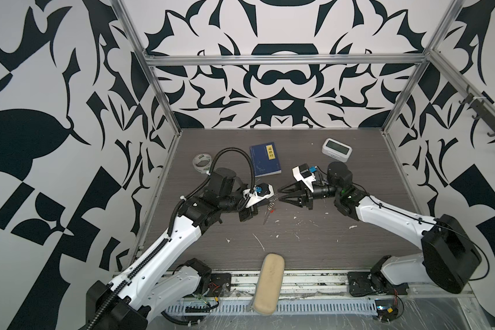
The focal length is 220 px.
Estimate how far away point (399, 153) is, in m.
1.18
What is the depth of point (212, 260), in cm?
81.5
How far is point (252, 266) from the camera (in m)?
0.80
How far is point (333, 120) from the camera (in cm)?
123.7
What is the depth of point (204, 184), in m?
0.59
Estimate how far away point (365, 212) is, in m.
0.58
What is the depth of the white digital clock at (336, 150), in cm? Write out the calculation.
Edges: (322, 144), (351, 155)
Physical size ≈ 14.6 cm
Size in pixels = √((351 − 322)² + (155 − 144)²) = 31 px
Depth = focal length × physical size ÷ size in pixels = 220 × 14.6 ÷ 31 = 103.6 cm
